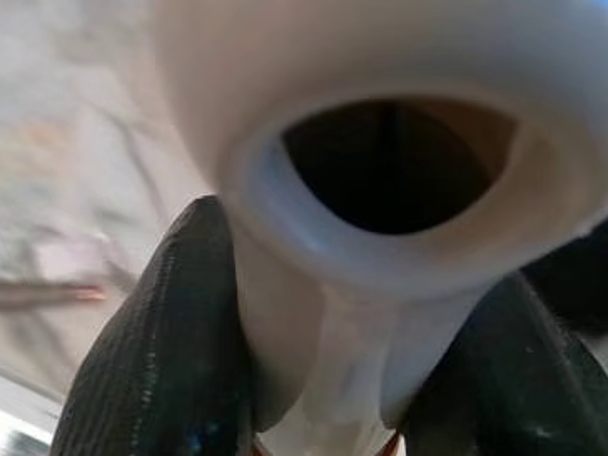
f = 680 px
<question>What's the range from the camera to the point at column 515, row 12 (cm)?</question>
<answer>Around 5.0cm.</answer>
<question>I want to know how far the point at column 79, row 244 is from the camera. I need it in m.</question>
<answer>1.023m.</answer>
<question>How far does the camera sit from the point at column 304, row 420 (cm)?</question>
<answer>7.6cm, roughly.</answer>
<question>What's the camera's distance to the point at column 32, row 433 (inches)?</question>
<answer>Depth: 31.5in.</answer>
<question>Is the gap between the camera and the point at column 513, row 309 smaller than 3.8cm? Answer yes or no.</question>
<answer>No</answer>
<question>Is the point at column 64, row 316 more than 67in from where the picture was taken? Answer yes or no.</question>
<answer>No</answer>
